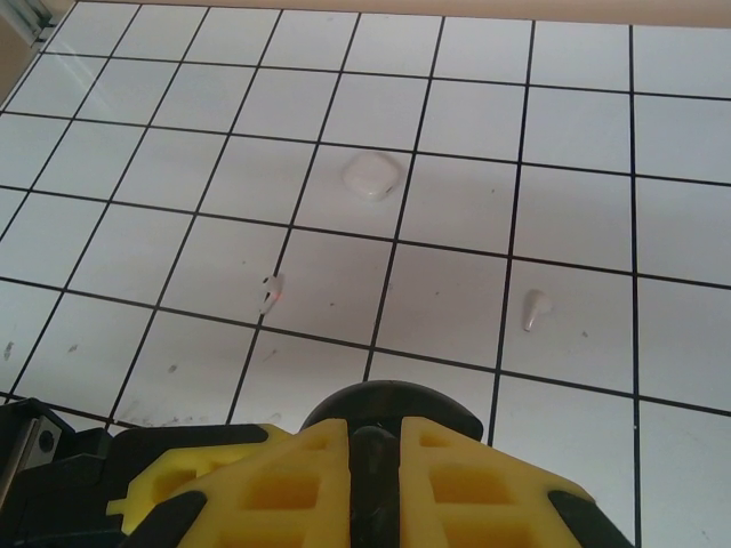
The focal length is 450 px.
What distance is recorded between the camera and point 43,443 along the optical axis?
0.124 metres

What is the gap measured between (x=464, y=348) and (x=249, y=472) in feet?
0.999

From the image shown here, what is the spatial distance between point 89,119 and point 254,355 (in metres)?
0.363

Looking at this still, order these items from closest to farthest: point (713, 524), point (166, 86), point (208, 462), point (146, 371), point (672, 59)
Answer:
1. point (208, 462)
2. point (713, 524)
3. point (146, 371)
4. point (672, 59)
5. point (166, 86)

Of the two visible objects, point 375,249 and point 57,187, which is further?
point 57,187

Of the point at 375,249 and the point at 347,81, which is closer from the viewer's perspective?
the point at 375,249

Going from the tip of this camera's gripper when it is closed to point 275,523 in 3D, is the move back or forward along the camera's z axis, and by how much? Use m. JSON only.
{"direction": "back", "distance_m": 0.035}

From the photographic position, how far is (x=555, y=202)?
40.1cm

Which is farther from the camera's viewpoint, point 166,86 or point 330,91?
point 166,86

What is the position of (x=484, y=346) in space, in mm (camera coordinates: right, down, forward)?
(95, 54, 356)

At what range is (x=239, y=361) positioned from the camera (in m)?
0.375

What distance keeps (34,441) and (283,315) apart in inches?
10.52

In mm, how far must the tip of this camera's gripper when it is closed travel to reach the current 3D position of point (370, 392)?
20

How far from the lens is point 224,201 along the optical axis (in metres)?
0.444

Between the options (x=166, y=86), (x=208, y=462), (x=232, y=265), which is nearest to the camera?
(x=208, y=462)

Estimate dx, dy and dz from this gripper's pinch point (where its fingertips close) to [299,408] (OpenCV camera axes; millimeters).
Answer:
(-53, 67, 260)

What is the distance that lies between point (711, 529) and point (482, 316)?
199mm

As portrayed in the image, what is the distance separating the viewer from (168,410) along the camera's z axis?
36.4cm

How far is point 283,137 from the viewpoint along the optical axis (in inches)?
18.48

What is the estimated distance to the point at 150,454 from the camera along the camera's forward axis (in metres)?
0.112

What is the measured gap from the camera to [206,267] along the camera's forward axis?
41.5 cm

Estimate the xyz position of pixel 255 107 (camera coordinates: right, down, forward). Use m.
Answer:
(-0.120, -0.187, 0.492)

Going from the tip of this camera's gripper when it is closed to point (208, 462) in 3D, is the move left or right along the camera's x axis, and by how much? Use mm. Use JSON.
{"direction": "left", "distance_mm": 42}

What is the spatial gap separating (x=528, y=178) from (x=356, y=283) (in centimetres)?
18.6

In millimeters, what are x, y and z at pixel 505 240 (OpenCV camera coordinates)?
(122, -33, 392)

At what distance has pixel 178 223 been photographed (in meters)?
0.440
